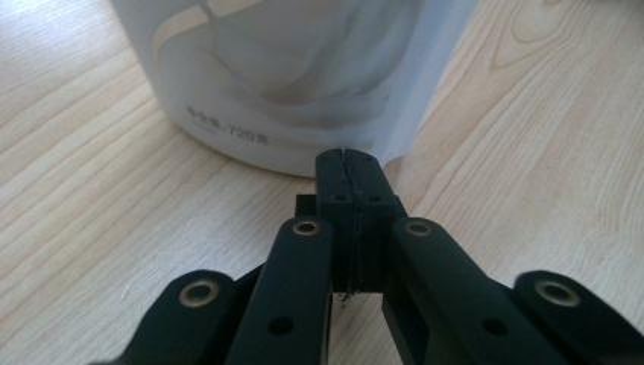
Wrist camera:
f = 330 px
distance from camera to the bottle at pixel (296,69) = 9 cm.
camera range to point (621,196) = 14 cm.
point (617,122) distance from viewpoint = 15 cm.
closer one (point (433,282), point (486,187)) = Point (433,282).
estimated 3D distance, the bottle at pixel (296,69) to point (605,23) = 20 cm.
